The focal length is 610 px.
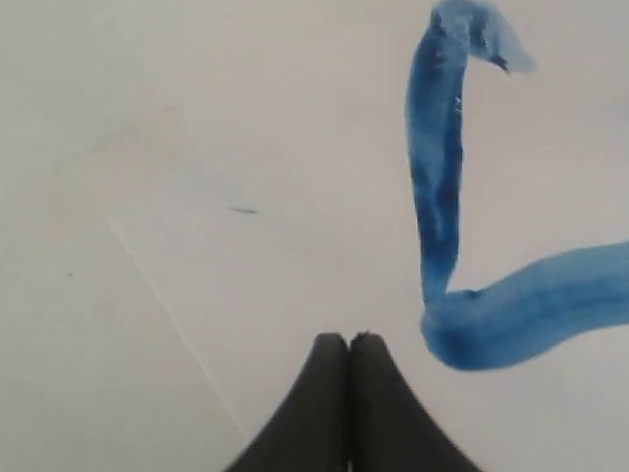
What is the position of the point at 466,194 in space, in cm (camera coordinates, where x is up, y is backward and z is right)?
(1.3, -18.9, 4.7)

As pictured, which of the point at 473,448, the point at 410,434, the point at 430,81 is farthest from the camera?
the point at 430,81

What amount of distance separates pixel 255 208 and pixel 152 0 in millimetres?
82

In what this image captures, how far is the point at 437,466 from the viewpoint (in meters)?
0.074

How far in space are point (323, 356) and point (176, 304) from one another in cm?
7.6

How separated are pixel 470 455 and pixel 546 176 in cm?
9.0

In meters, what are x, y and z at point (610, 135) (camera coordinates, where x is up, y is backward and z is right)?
(0.034, -0.203, 0.100)

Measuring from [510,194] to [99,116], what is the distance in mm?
128

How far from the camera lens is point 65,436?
6.15 inches

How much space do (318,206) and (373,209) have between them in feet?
0.055

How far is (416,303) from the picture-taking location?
174 millimetres

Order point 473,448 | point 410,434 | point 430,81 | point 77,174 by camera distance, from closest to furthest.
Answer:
point 410,434
point 473,448
point 77,174
point 430,81

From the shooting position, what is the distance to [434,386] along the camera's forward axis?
166mm

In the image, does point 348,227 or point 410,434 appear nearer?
point 410,434

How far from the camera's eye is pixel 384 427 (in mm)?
83

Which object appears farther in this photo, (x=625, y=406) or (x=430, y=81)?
(x=430, y=81)

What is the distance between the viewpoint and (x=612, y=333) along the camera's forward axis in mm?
176

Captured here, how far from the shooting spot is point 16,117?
18.5 centimetres

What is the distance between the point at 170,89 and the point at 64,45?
3.6 centimetres

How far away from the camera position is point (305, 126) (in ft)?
0.632

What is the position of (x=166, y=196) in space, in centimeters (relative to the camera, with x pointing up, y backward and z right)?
(1.2, -18.0, -4.3)

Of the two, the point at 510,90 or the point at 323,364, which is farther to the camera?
the point at 510,90

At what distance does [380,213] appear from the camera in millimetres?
184
